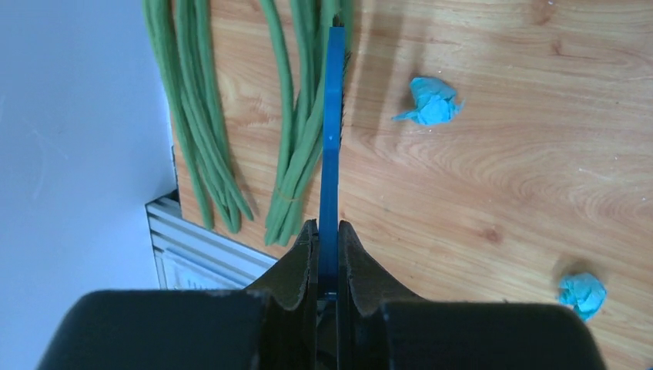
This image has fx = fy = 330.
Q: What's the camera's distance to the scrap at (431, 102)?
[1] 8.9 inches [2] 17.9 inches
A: 1
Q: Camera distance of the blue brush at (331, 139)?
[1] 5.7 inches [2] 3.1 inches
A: 1
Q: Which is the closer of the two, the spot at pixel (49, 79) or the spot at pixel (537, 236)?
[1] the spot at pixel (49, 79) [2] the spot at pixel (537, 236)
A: 2
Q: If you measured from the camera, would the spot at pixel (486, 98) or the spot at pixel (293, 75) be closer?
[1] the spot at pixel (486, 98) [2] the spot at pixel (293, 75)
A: 1
